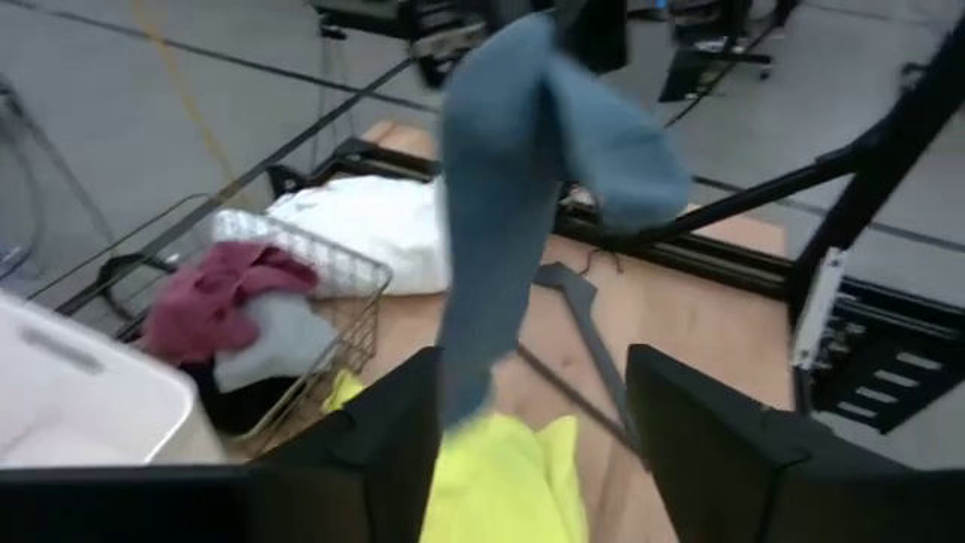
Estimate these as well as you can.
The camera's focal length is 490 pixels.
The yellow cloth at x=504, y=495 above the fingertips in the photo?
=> no
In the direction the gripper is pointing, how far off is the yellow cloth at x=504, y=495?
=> 8.7 in
